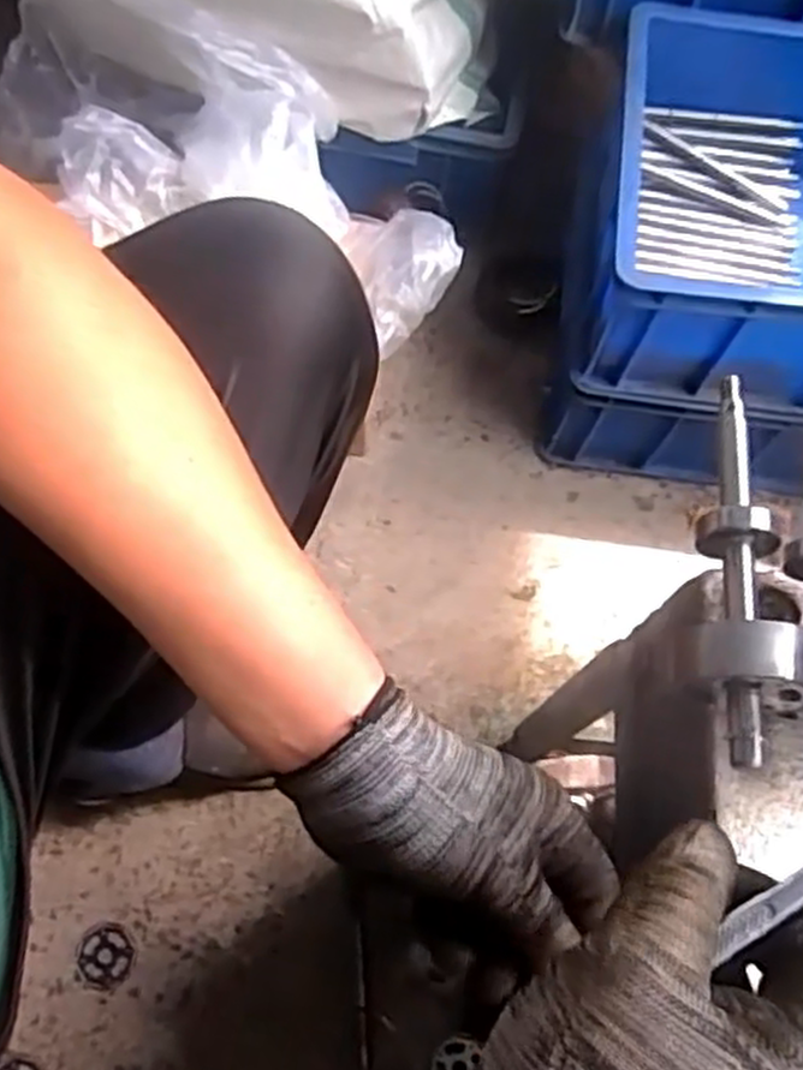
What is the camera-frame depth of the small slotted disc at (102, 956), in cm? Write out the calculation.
Opposite edges: (106, 922), (106, 991)
Real size across the line of sight ≈ 5.8 cm
Apparent size = 991 − 922 = 69 px
Focal length ≈ 900 px
Depth = focal length × real size / apparent size = 900 × 5.8 / 69 = 75.7 cm
